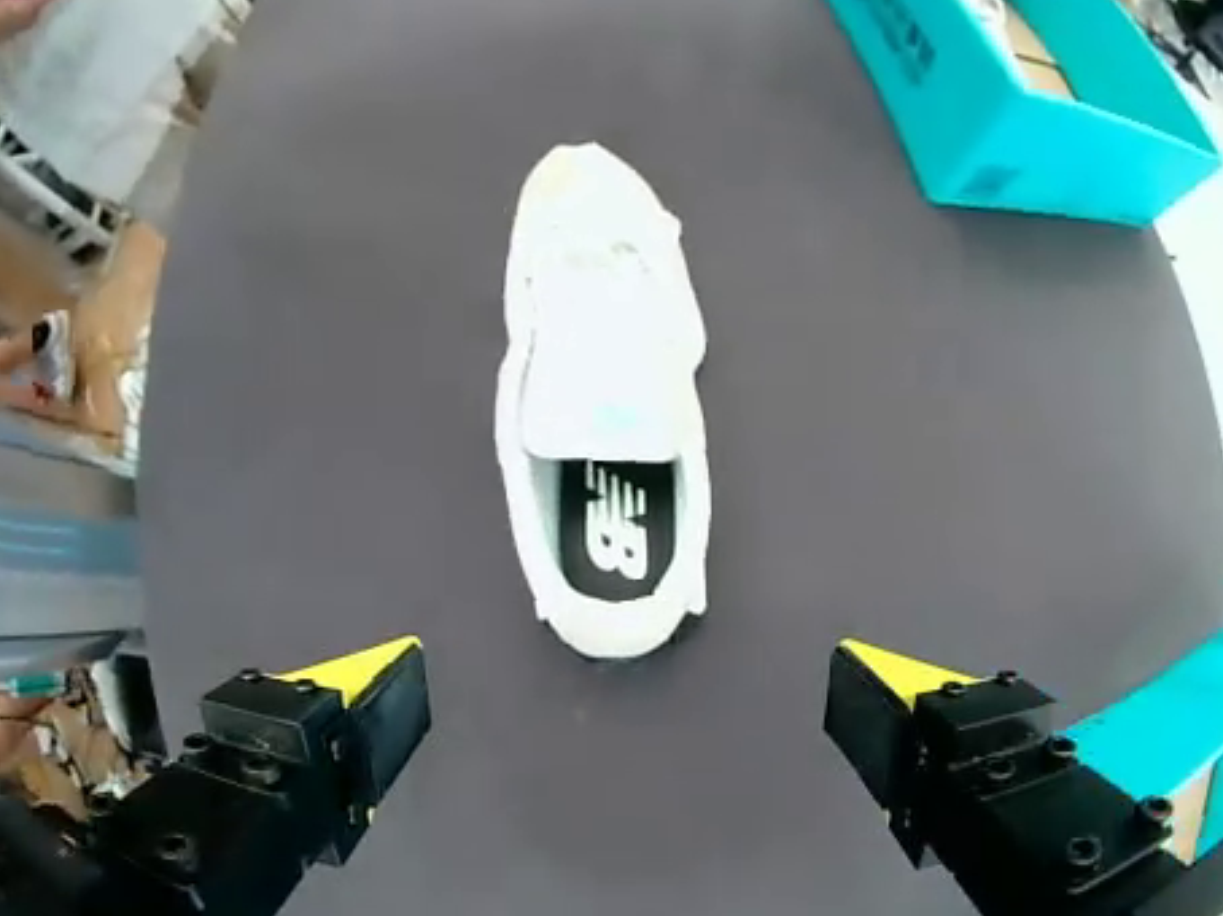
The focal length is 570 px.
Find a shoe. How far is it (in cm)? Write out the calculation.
Pixel: (602, 400)
Edge pixels: (496, 403), (698, 399)
Span in the image = sqrt((698 - 496)^2 + (403 - 399)^2) = 202 px
Real span: about 9.1 cm
Distance from the camera = focal length * real span / span in the image = 570 * 9.1 / 202 = 25.7 cm
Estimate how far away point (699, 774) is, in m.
0.29
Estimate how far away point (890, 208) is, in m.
0.36
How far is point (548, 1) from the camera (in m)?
0.41
